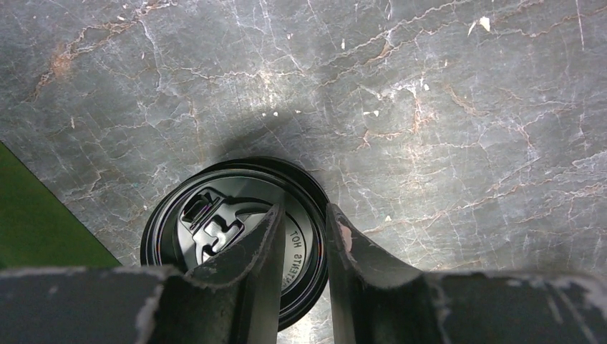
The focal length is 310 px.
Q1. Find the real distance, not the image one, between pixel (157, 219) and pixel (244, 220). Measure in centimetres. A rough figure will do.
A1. roughly 5 centimetres

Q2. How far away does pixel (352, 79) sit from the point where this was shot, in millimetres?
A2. roughly 179 millimetres

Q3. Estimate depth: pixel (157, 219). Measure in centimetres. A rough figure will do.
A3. roughly 17 centimetres

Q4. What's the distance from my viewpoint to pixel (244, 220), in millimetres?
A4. roughly 170 millimetres

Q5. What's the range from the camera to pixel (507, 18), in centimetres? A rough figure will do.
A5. roughly 16 centimetres

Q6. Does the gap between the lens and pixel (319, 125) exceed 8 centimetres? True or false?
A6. true

